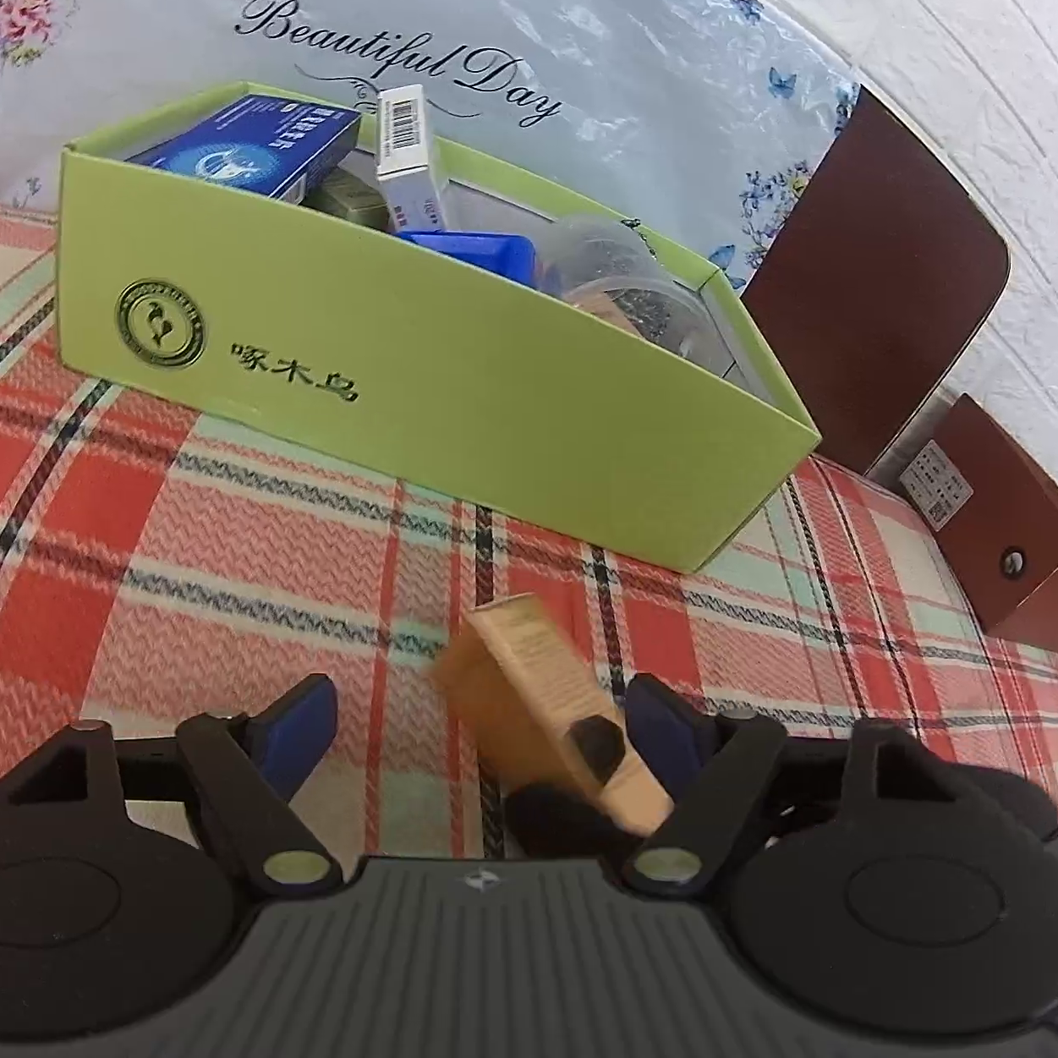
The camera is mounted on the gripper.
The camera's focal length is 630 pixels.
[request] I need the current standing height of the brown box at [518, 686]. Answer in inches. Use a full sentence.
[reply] As it sits, the brown box at [518, 686] is 1.2 inches tall.
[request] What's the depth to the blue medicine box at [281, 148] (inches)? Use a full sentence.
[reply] From the look of it, the blue medicine box at [281, 148] is 7.5 inches from the camera.
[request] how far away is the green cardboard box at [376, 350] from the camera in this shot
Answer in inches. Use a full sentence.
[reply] The green cardboard box at [376, 350] sits 7.5 inches from the camera.
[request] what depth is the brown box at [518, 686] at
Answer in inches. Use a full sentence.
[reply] Relative to the camera, the brown box at [518, 686] sits at a depth of 6.2 inches.
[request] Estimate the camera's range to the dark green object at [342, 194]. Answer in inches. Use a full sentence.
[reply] In this image, the depth of the dark green object at [342, 194] is roughly 8.3 inches.
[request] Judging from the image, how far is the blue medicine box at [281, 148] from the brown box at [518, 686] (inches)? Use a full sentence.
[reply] The Euclidean distance from the blue medicine box at [281, 148] to the brown box at [518, 686] measures 7.9 inches.
